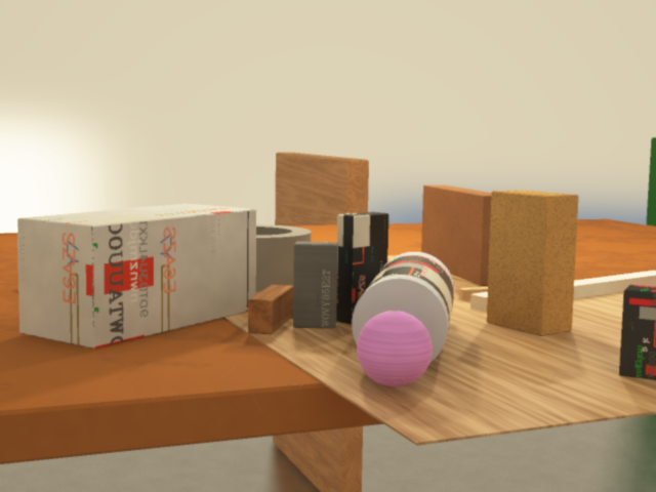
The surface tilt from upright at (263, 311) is 0°.
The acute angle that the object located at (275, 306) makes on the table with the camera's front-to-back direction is 11°.
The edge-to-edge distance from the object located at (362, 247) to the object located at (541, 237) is 3 inches.
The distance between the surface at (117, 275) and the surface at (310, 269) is 5 inches.
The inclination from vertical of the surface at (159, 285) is 0°.
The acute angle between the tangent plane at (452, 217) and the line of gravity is 0°.
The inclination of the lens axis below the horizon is 7°.
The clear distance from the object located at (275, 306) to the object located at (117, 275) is 1 inch.
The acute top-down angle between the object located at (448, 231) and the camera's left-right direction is 75°.
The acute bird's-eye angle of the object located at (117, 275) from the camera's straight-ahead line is 34°.
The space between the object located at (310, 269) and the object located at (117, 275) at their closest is 2 inches.
